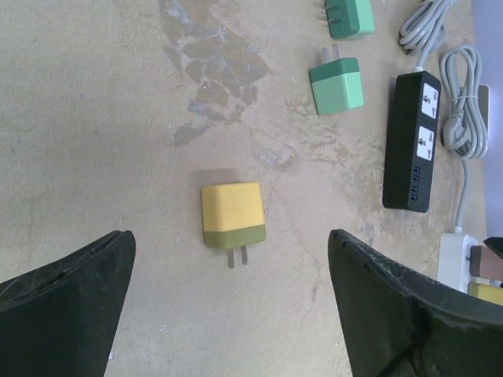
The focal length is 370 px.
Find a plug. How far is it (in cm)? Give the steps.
Position in the image: (336, 82)
Edge pixels: (311, 83), (360, 73)
Size in the image = sqrt((360 - 311)**2 + (83 - 73)**2) = 50 px
Actual size ~ 4.5 cm
Distance from the camera = focal length * actual size / size in the image = 370 * 4.5 / 50 = 33.3 cm
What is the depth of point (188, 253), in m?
0.258
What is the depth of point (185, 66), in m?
0.265
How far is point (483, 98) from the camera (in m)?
0.617
